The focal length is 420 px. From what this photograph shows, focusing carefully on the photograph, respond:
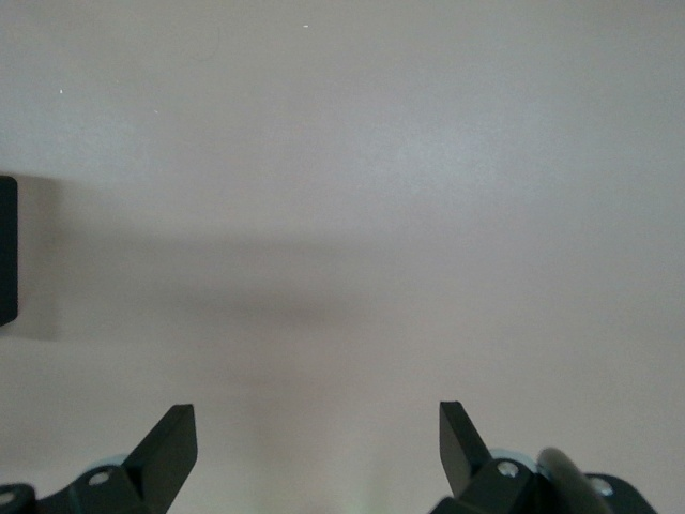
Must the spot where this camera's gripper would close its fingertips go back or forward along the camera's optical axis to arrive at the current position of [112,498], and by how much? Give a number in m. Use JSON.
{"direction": "back", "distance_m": 0.067}

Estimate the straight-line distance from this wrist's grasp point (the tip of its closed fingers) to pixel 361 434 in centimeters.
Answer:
53.4

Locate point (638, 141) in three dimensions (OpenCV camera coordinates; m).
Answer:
(0.400, -0.159, 0.560)

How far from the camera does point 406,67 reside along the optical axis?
1.841ft

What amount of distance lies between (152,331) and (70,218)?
21.0 cm

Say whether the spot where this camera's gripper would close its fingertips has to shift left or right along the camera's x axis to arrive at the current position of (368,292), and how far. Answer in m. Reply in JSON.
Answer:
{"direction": "right", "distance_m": 0.045}

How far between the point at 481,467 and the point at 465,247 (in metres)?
0.503

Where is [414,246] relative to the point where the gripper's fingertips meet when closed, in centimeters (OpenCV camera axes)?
(11.1, -7.7, 43.5)

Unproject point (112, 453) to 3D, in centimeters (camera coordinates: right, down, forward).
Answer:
(-38.6, 32.4, 68.1)

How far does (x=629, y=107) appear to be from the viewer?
21.79 inches

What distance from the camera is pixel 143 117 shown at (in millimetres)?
591

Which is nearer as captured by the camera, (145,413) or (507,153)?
(507,153)

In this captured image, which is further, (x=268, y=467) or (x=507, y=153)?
(x=268, y=467)

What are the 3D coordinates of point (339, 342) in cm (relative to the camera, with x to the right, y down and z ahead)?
(-0.8, 12.6, 62.8)

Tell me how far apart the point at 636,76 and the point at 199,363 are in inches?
29.34

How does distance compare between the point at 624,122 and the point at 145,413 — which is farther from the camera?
the point at 145,413

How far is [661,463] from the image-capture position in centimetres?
63.0

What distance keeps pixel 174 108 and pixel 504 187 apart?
0.480 m

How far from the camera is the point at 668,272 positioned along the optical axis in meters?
0.585

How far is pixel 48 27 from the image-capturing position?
1.898 ft

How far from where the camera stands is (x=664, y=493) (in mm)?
638

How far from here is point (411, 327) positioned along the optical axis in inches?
24.35

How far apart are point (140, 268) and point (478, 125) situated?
0.536m

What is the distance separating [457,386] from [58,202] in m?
0.664

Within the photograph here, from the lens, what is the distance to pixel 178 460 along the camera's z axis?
0.443 feet
